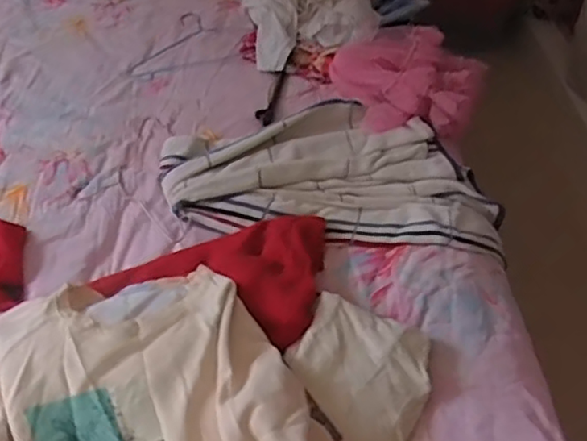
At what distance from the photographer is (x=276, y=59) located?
1390mm

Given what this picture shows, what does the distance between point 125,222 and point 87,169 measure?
0.160m

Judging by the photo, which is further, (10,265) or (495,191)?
(495,191)

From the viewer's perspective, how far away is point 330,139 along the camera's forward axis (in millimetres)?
1210

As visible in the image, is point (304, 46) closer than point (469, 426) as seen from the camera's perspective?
No

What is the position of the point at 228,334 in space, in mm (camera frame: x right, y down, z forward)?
(-91, 158, 850)

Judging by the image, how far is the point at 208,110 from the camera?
1318 millimetres

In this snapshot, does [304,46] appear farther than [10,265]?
Yes

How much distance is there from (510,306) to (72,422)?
697 mm

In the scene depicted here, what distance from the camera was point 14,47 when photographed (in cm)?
144.3

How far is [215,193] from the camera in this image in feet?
3.598

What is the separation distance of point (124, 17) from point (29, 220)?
66.7 cm

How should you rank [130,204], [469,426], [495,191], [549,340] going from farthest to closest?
1. [495,191]
2. [549,340]
3. [130,204]
4. [469,426]

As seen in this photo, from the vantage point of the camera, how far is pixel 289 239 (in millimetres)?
1030

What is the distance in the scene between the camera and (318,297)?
3.130 ft

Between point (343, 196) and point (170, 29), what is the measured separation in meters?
0.698

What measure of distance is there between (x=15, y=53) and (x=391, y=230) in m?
0.980

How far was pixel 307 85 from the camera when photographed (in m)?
1.386

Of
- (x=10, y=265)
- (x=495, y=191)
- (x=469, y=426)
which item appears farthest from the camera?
(x=495, y=191)

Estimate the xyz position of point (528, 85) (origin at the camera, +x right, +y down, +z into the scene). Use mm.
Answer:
(856, -492, 2221)

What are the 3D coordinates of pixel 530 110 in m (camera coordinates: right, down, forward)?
(0.848, -0.392, 2.183)

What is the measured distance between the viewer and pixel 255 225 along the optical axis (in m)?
1.047
